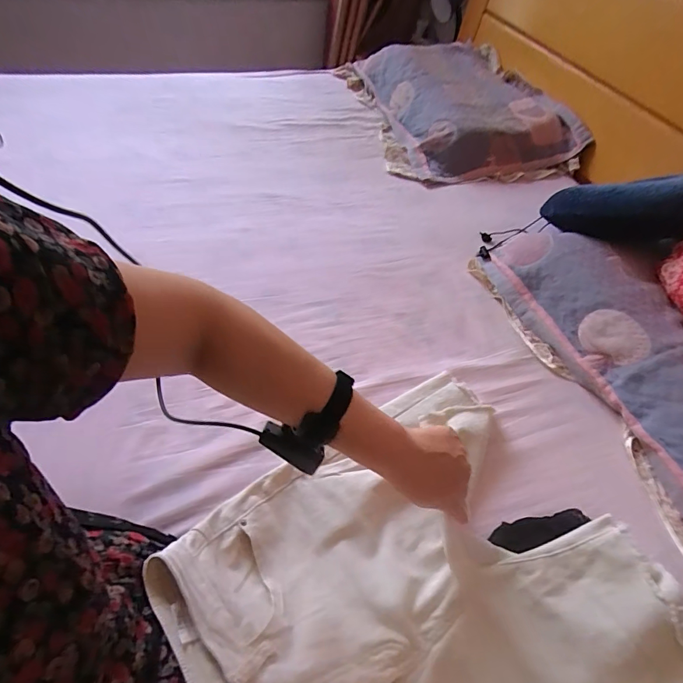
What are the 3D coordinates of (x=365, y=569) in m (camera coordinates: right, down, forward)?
(0.028, 0.264, 0.474)

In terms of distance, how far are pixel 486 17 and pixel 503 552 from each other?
1558 millimetres

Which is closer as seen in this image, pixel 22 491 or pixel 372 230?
pixel 22 491

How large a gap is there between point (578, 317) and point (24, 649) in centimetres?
77.4

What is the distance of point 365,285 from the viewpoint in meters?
0.781

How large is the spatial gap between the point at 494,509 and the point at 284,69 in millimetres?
1556

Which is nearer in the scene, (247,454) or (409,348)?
(247,454)

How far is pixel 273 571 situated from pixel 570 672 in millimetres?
317

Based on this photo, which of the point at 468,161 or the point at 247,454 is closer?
the point at 247,454

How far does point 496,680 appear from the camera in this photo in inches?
15.97

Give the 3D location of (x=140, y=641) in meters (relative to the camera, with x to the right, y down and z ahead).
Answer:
(-0.162, 0.242, 0.329)

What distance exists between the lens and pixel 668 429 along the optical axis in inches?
22.29

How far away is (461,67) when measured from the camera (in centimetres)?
124.4

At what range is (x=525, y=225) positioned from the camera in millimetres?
914

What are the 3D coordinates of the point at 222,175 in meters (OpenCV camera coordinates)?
(-0.289, -0.405, 0.994)

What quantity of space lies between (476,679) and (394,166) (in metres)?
1.040

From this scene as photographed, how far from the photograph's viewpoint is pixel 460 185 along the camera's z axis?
1.034 meters

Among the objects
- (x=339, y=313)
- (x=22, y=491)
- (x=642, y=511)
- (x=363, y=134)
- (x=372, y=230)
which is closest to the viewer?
(x=22, y=491)

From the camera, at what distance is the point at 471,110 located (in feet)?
3.482

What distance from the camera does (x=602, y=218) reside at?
2.407 ft

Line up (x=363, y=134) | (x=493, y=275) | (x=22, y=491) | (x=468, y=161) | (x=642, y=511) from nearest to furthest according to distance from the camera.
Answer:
(x=22, y=491), (x=642, y=511), (x=493, y=275), (x=468, y=161), (x=363, y=134)

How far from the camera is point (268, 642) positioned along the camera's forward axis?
376 mm

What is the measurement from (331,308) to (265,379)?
38.0 cm
